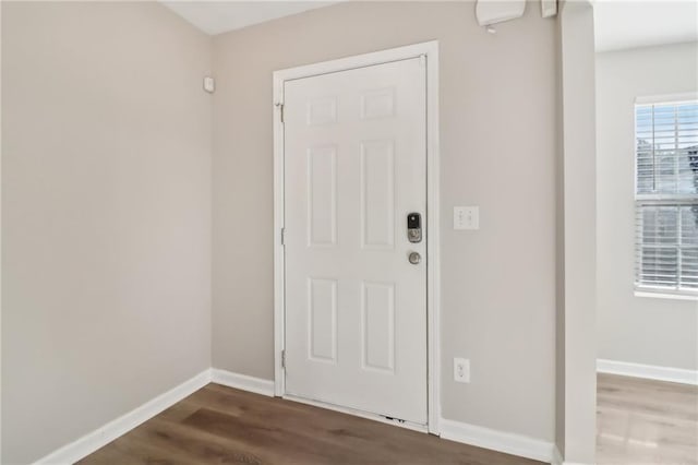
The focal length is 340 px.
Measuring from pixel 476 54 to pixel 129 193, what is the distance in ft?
6.74

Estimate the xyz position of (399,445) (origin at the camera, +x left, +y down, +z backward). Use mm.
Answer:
(-265, 1114, -1769)

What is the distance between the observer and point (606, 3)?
6.78ft

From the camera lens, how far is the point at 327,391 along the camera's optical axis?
83.9 inches

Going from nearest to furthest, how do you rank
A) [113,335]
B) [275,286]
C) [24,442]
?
[24,442]
[113,335]
[275,286]

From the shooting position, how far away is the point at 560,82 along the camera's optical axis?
158cm

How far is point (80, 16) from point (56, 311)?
1446 millimetres

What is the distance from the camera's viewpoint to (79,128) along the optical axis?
1689 millimetres

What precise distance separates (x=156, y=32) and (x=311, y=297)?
1.90 m

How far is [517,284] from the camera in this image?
5.69 feet

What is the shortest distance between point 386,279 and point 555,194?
38.2 inches

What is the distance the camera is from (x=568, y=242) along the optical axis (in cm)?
154

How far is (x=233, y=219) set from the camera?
2418mm

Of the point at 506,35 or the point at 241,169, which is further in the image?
the point at 241,169

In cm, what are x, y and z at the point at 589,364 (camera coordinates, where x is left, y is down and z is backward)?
(-108, 59, -152)

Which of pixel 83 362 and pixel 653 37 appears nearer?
pixel 83 362

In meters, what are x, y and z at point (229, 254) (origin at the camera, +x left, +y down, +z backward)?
(0.86, 0.16, -2.44)

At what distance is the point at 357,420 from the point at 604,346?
2.14m

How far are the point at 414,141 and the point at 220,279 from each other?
1.66m

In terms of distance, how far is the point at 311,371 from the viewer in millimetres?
2176

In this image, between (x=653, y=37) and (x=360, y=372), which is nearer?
(x=360, y=372)

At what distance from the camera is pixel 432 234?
73.2 inches

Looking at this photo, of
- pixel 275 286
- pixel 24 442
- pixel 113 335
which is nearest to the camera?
pixel 24 442
